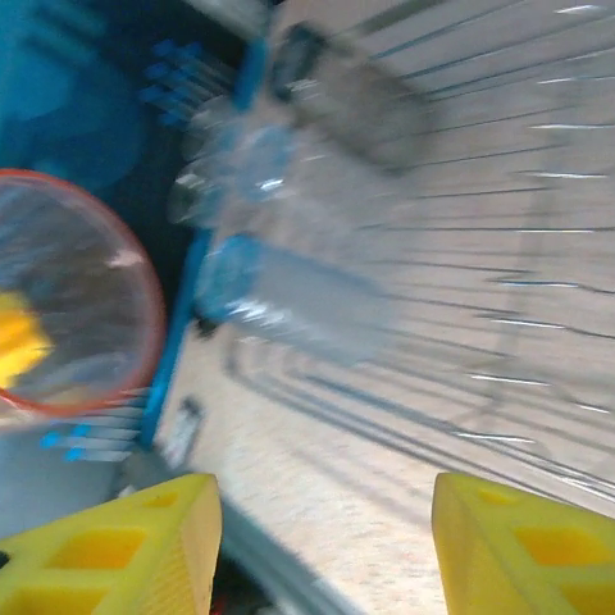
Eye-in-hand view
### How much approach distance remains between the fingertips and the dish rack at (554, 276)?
263 millimetres

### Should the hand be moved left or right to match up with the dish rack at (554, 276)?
right

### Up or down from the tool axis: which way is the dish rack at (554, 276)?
down

